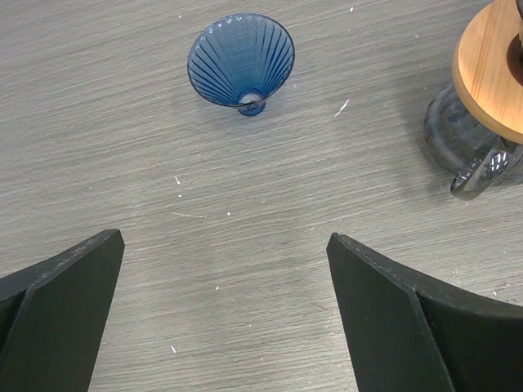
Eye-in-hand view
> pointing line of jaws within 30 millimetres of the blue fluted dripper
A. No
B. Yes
A.
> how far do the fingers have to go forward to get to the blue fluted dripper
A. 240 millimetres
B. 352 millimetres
A.
